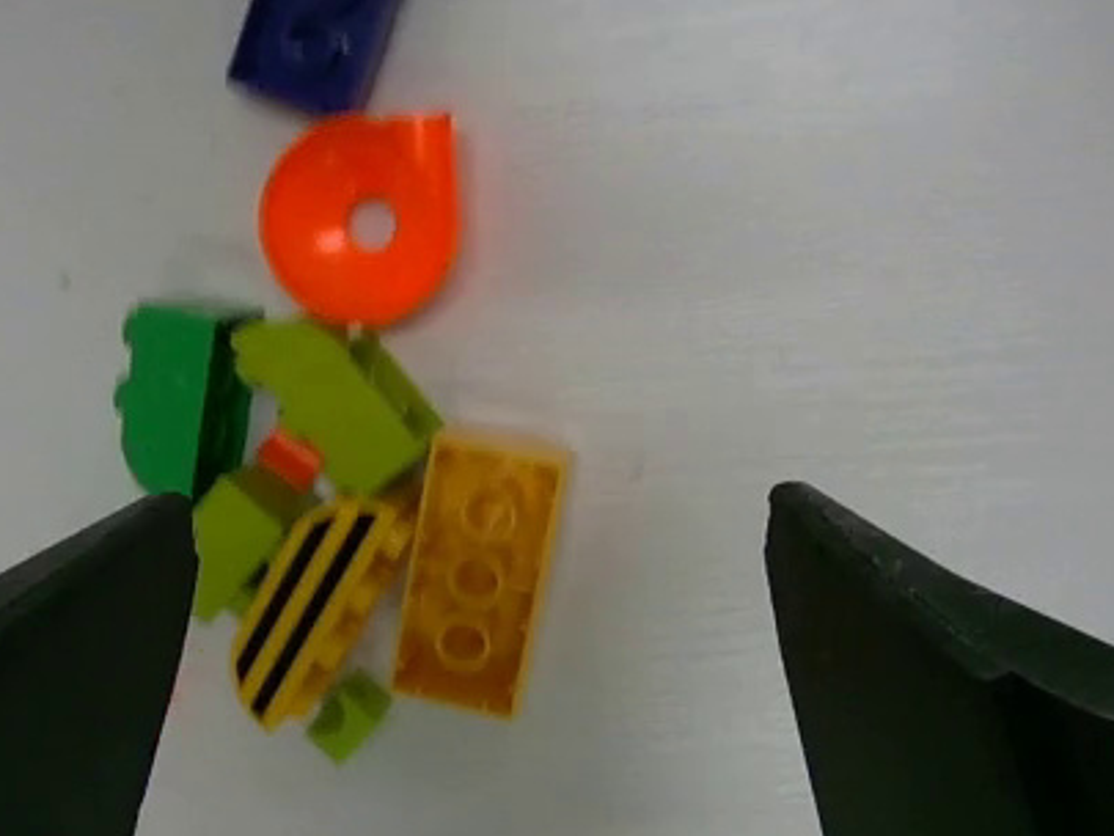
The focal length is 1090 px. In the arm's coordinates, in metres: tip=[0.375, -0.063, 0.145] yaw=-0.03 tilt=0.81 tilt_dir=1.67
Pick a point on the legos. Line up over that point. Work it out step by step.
Legos: pixel (320, 397)
Where the gripper would land: (563, 411)
Gap right in the image: about -0.051 m
Gap up in the image: about 0.006 m
Image right, in the arm's axes = (cos(yaw), sin(yaw)) = (cos(-0.03), sin(-0.03)) = (1.000, -0.030)
Image up, in the arm's axes = (-sin(yaw), cos(yaw)) = (0.030, 1.000)
Move = gap right * image right + gap up * image up = -0.051 * (1.000, -0.030) + 0.006 * (0.030, 1.000) = (-0.051, 0.008) m
Goal = tip + move = (0.375, -0.063) + (-0.051, 0.008) = (0.324, -0.055) m
Length of the move = sqrt((-0.051)^2 + 0.008^2) = 0.052 m
Already lined up (within 0.02 m)? 0.052 >= 0.02, so no
